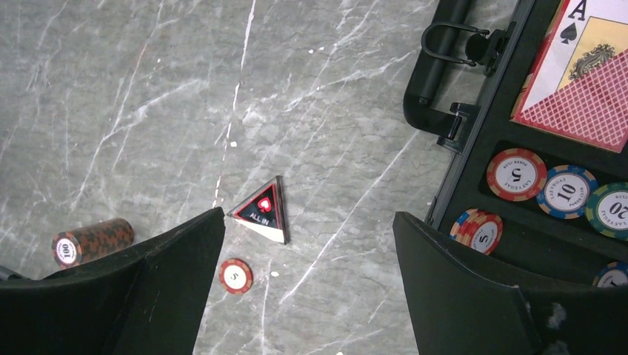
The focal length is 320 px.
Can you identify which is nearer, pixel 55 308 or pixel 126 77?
pixel 55 308

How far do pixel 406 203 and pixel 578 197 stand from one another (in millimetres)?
126

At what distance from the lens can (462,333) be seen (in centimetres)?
7.7

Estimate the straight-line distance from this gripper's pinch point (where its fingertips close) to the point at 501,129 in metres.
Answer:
0.16

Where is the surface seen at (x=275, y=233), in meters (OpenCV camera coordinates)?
(-0.045, 0.058, 0.326)

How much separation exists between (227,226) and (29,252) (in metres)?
0.31

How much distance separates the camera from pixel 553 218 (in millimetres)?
224

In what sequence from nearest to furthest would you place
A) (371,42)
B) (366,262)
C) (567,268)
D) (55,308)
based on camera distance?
(55,308), (567,268), (371,42), (366,262)

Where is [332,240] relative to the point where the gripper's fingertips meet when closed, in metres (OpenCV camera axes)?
(0.019, 0.045, 0.169)

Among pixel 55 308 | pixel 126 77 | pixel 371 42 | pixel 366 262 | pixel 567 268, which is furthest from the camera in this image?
pixel 126 77

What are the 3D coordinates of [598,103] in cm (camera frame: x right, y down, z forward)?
(17.4, -4.5, 19.8)

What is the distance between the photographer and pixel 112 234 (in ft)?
1.17

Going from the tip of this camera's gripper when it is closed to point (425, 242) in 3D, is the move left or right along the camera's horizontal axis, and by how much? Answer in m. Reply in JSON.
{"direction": "right", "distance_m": 0.040}

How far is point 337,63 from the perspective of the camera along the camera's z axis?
0.30 m

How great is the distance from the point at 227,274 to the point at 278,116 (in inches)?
7.07

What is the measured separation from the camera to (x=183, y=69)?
1.124 feet

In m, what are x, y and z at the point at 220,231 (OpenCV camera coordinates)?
(-0.045, 0.025, 0.145)

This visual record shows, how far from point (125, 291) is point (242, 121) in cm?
27.1

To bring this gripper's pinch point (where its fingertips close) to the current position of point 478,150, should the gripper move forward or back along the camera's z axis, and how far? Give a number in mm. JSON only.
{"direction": "forward", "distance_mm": 78}

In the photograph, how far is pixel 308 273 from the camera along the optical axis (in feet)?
1.07

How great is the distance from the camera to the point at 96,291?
0.07 meters

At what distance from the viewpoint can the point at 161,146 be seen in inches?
14.14

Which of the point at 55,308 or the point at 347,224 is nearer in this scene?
the point at 55,308

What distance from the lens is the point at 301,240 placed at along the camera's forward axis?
0.33 m

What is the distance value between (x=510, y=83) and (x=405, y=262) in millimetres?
164

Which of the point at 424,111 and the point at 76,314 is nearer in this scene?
the point at 76,314

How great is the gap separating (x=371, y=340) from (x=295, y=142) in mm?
211
